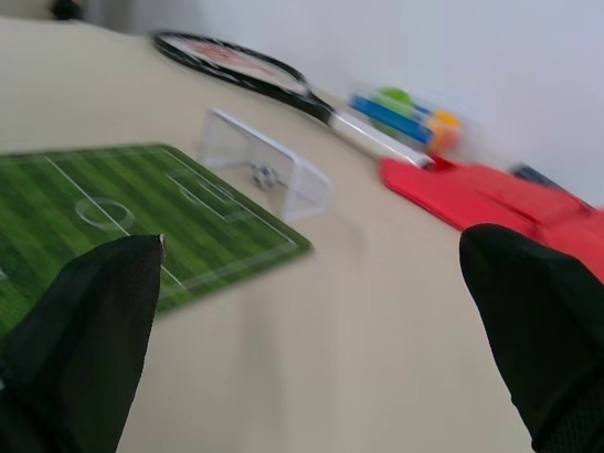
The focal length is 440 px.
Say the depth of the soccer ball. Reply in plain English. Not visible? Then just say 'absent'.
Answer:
I'd estimate 16.4 inches.
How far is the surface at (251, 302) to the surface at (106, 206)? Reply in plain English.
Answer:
They're about 4.9 inches apart.
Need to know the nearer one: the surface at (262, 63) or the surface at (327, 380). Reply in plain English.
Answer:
The nearer one is the surface at (327, 380).
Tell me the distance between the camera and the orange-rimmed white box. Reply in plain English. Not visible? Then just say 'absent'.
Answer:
absent
